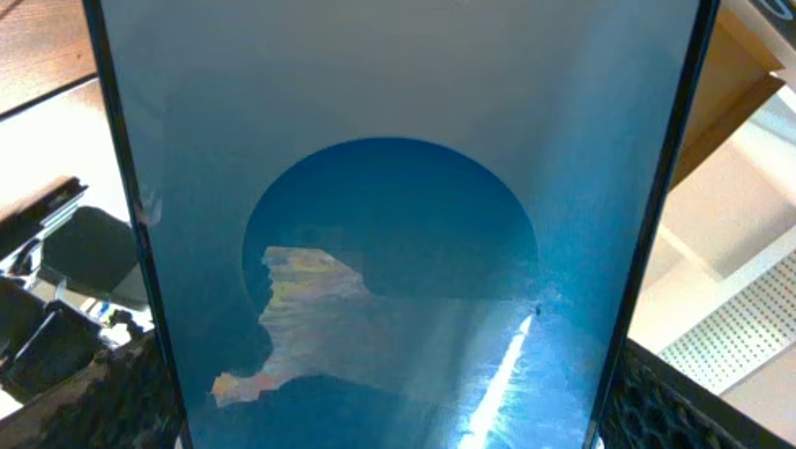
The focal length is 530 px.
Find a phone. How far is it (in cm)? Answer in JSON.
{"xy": [402, 70], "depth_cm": 6.8}
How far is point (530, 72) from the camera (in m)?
0.07
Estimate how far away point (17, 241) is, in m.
0.55
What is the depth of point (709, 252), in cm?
275.7
